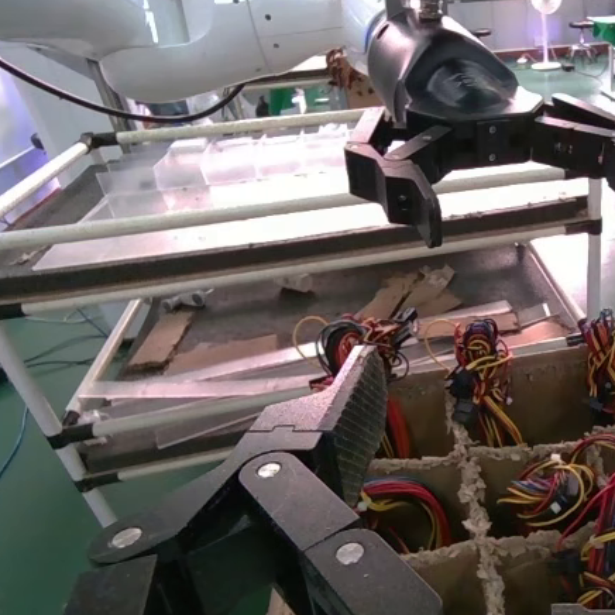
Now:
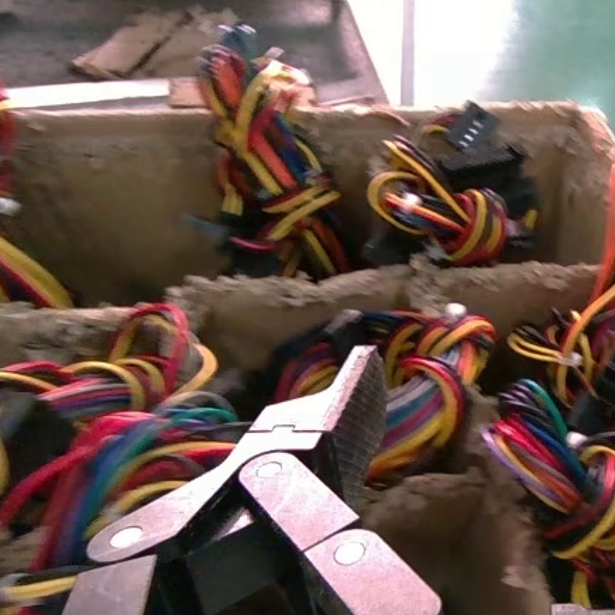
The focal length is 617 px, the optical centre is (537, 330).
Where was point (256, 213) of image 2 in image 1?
[606, 395]
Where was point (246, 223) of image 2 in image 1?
[601, 401]
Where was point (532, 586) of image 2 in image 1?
out of view
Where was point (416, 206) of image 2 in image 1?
out of view
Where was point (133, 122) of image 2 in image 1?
[547, 357]
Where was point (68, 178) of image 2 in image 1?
[515, 387]
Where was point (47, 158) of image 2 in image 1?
[510, 379]
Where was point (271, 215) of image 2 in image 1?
out of view
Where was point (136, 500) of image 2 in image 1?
out of view
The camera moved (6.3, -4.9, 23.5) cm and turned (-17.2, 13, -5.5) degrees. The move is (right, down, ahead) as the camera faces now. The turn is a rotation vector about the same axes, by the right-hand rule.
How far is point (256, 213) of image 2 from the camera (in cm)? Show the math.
Same point in image 1: (606, 395)
Lens distortion: small
With the camera's turn undone = (606, 395) rotated by (17.2, -13, 5.5) degrees = (467, 207)
Disparity in x = 467 - 256 = 211 px
Pixels from centre = 467 - 537 = -70 px
Depth = (focal length * move right - pixels from centre * move ahead) / disparity = (617 * 6.3 - (-70) * 23.5) / 211 = (3887.1 - (-1645)) / 211 = 5532.1 / 211 = 26.2 cm
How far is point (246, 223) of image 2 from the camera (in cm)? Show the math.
Same point in image 1: (601, 401)
Lens distortion: small
With the camera's turn undone = (601, 401) rotated by (17.2, -13, 5.5) degrees = (461, 213)
Disparity in x = 461 - 246 = 215 px
Pixels from centre = 461 - 537 = -76 px
Depth = (focal length * move right - pixels from centre * move ahead) / disparity = (617 * 6.3 - (-76) * 23.5) / 215 = (3887.1 - (-1786)) / 215 = 5673.1 / 215 = 26.4 cm
